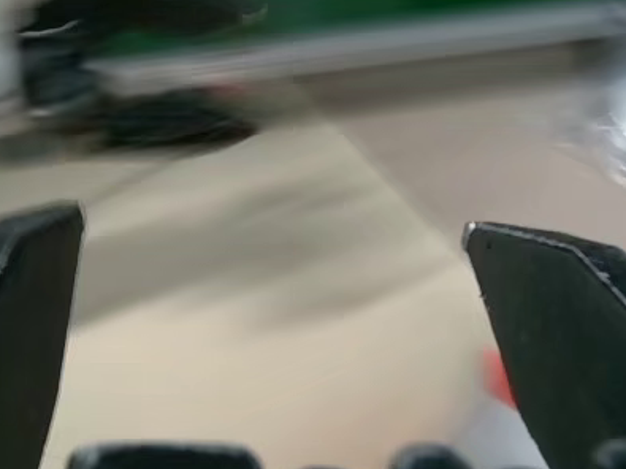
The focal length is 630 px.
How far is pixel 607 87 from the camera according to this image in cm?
46.1

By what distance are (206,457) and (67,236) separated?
0.165ft

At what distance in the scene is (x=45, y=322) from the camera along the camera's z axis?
0.079 metres

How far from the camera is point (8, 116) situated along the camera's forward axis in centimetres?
28.4

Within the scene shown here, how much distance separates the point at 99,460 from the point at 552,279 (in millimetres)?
61

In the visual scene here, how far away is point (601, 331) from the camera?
76 millimetres

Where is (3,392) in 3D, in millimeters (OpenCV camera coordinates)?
(-33, 17, 65)

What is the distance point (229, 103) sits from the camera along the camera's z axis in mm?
469

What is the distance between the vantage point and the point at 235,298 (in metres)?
0.360

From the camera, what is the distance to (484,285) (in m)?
0.106

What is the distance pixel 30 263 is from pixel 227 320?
281 millimetres

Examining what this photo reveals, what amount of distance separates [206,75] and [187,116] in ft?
0.159

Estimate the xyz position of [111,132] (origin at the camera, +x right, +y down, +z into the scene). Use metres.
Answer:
(-0.148, -0.075, 0.443)

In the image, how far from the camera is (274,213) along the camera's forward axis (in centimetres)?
40.5

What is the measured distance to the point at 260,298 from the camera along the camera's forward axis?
0.361 meters

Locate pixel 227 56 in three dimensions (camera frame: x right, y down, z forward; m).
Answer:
(-0.056, -0.118, 0.404)

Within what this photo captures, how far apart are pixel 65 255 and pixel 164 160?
35.7 cm
